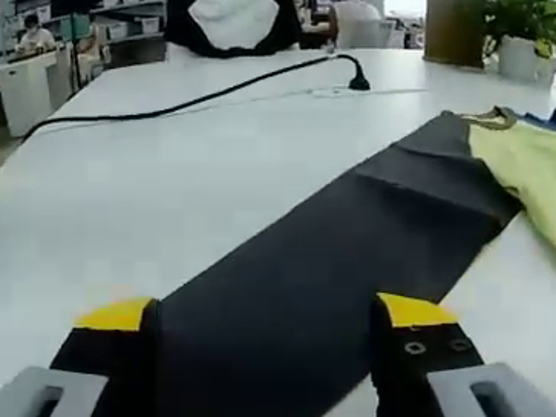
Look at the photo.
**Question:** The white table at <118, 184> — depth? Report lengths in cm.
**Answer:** 25.3

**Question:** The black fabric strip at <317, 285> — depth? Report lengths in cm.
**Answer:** 16.3

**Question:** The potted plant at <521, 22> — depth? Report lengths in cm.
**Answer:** 60.2

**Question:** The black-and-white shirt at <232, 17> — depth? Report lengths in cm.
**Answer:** 94.8

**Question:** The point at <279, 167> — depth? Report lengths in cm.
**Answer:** 27.5

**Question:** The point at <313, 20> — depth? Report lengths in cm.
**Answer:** 289.2

